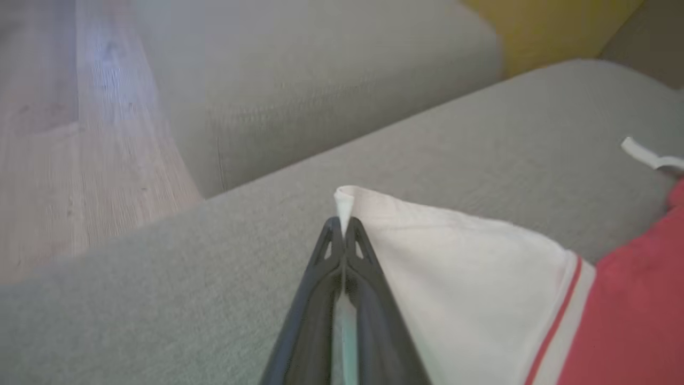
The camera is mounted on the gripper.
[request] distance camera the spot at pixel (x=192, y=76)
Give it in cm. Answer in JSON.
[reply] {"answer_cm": 30.5}
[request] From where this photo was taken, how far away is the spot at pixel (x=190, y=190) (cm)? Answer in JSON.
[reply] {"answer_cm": 60.9}
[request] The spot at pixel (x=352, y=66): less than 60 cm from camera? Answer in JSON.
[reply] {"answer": true}
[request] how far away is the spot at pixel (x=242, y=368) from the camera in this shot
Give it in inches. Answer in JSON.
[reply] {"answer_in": 4.8}
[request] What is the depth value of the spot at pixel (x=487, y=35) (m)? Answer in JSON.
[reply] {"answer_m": 0.452}
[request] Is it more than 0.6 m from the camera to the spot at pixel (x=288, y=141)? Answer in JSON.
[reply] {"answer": false}
